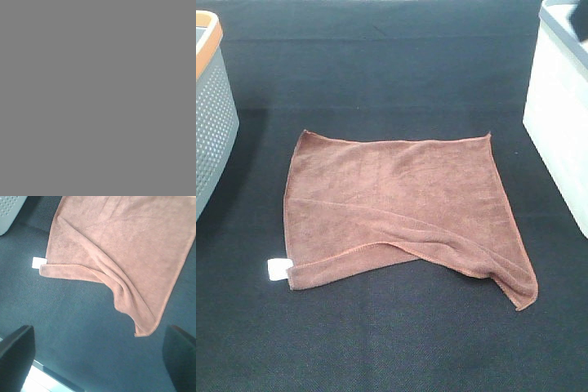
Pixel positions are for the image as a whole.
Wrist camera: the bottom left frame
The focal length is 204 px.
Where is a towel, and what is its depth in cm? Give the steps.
Position in the image: (131, 241)
Opposite edges: (56, 212), (181, 269)
Size in pixels = √((181 − 56)² + (269 − 212)²) = 137 px
Real size ≈ 33.6 cm
Depth = focal length × real size ÷ size in pixels = 204 × 33.6 ÷ 137 = 50.0 cm
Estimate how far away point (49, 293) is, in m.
0.498
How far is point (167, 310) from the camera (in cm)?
42.7
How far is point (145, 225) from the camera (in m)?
0.467
